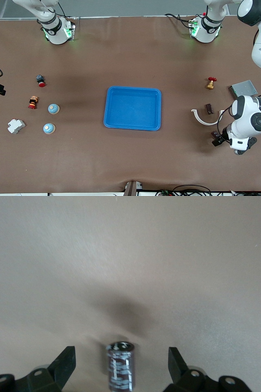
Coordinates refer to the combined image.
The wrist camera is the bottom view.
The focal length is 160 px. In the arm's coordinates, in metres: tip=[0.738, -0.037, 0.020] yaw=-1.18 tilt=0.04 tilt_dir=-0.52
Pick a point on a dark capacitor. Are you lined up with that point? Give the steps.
Dark capacitor: at (120, 365)
Where the gripper would land: (121, 355)
Offset right in the image ≈ -0.001 m
Offset up in the image ≈ -0.008 m
Image right, in the arm's axes = (cos(yaw), sin(yaw)) = (cos(-1.18), sin(-1.18)) = (0.381, -0.925)
Image up, in the arm's axes = (-sin(yaw), cos(yaw)) = (0.925, 0.381)
Move = offset right * image right + offset up * image up = -0.001 * (0.381, -0.925) + (-0.008) * (0.925, 0.381) = (-0.008, -0.002) m
Target = tip + move = (0.738, -0.037) + (-0.008, -0.002) = (0.730, -0.039) m
Distance to move = sqrt((-0.008)^2 + (-0.002)^2) = 0.008 m
Lined up (within 0.02 m)? 0.008 < 0.02, so yes
